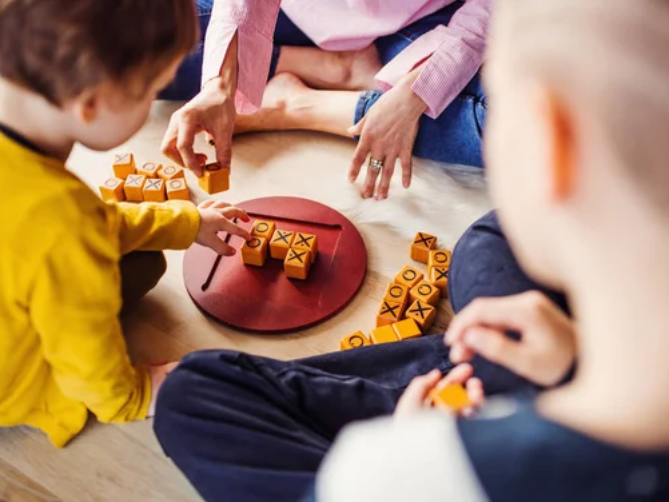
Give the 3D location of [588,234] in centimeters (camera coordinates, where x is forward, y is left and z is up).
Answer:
(38, -14, 1)

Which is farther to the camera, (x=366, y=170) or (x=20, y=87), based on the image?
(x=366, y=170)

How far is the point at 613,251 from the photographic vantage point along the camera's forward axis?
0.37 m

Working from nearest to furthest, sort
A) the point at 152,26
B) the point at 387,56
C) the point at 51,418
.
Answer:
the point at 152,26
the point at 51,418
the point at 387,56

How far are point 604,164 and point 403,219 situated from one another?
2.94 ft

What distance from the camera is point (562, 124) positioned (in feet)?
1.24

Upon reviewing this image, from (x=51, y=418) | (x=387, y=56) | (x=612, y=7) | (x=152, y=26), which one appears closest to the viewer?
(x=612, y=7)

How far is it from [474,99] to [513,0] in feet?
2.82

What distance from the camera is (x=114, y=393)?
90cm

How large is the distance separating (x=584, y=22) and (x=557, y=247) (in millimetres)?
127

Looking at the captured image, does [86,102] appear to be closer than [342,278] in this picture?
Yes

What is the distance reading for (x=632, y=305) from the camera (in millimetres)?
378

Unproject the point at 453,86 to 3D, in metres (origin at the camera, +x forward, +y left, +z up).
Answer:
(1.22, -0.21, 0.29)

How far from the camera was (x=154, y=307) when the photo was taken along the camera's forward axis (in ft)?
3.69

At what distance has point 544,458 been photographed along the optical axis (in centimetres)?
41

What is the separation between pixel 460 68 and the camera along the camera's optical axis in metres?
1.21

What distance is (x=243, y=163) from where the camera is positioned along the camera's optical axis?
53.6 inches

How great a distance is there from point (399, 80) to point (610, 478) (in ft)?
3.07

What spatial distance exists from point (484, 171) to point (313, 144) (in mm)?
341

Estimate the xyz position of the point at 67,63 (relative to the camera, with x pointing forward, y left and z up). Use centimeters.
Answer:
(68, 26, 18)

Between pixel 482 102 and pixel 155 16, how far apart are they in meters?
0.72

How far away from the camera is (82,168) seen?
134 cm

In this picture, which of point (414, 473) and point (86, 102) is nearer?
point (414, 473)
